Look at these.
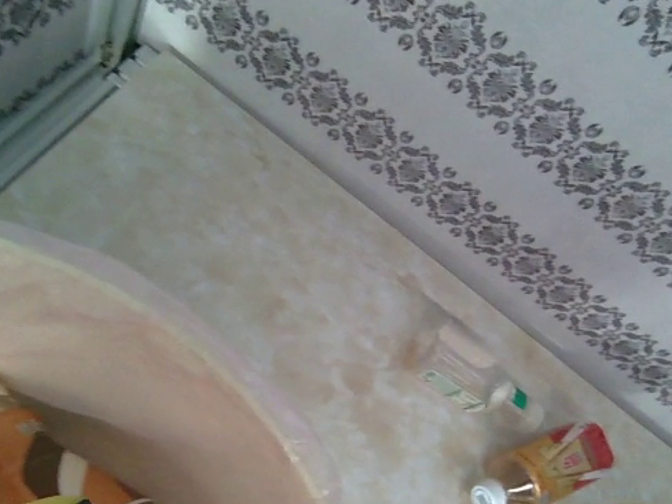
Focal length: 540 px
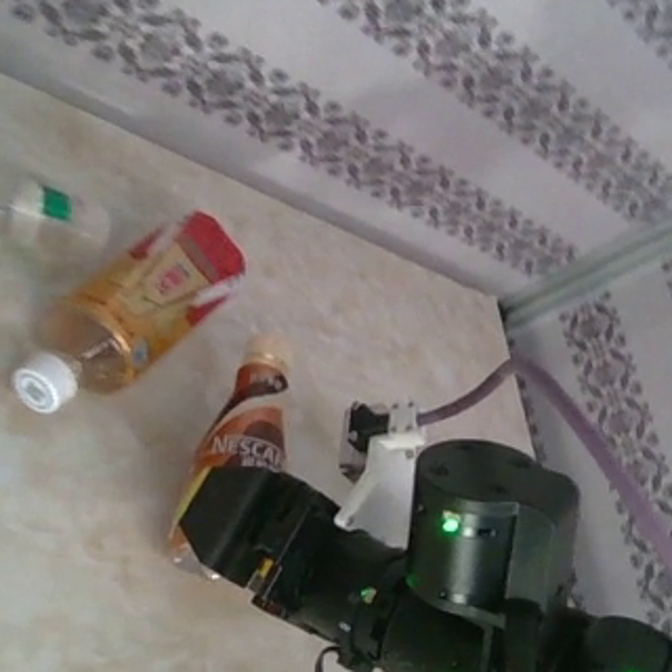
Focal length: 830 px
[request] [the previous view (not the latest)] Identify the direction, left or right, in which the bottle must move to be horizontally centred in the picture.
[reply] Left.
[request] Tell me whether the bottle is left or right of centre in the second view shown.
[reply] Left.
